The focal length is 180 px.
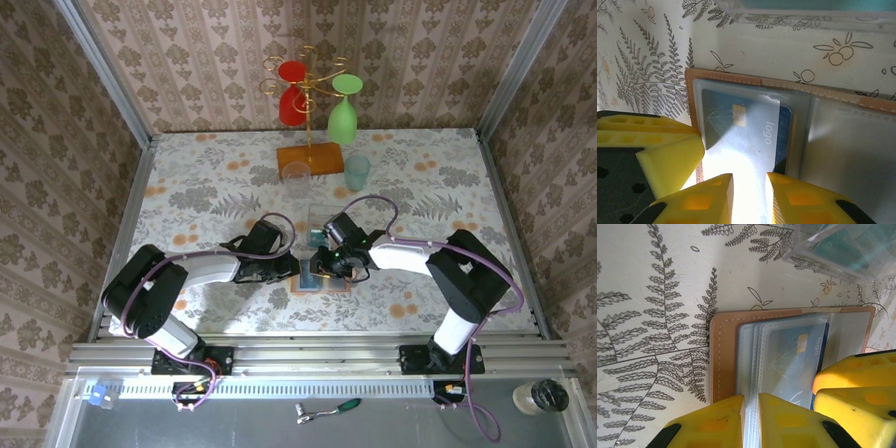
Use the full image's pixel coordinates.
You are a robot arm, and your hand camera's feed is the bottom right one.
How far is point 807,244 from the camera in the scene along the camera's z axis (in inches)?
3.39

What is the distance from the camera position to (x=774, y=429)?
0.059 m

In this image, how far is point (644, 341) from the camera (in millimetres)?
65

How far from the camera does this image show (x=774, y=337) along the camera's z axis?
3.58 inches

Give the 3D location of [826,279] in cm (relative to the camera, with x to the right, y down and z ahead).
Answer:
(5.3, -3.9, 12.3)

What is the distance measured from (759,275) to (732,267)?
0.016m

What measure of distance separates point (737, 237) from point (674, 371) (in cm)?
6.2

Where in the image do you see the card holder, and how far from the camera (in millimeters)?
[724,364], 84 millimeters

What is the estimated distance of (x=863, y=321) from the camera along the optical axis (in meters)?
0.156

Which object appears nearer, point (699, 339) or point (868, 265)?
point (699, 339)

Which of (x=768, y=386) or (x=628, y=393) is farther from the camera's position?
(x=768, y=386)

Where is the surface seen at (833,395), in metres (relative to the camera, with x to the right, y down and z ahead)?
(0.045, 0.031, 0.095)

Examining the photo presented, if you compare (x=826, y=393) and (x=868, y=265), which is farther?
(x=868, y=265)

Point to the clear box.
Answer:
(802,253)

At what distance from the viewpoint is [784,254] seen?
94mm

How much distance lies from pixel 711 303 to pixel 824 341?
82 millimetres

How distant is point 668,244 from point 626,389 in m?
0.054

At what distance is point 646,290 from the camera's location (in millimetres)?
62

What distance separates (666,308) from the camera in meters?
0.067
